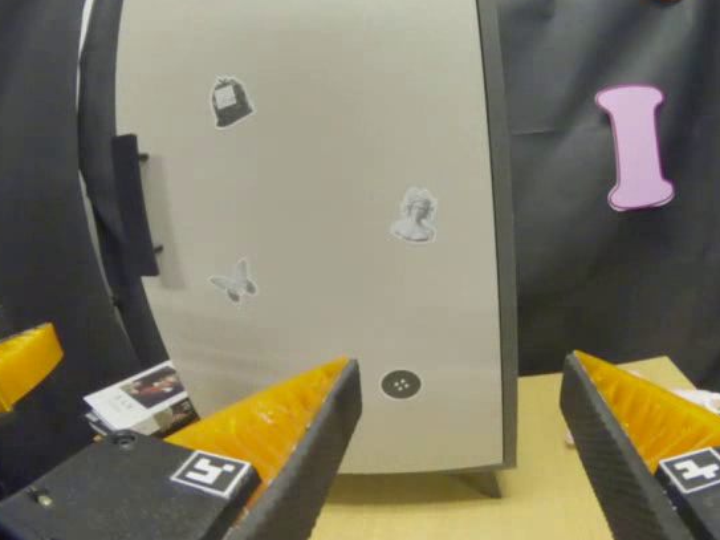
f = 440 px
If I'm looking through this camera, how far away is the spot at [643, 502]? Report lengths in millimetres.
It's about 64 millimetres away.
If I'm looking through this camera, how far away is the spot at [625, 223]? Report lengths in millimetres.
It's about 819 millimetres away.
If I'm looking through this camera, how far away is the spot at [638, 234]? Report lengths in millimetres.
It's about 814 millimetres away.
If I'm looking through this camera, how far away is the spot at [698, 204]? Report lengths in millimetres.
It's about 745 millimetres away.
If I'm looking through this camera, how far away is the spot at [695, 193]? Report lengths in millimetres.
It's about 740 millimetres away.
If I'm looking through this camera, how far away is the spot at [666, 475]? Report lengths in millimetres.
It's about 64 millimetres away.
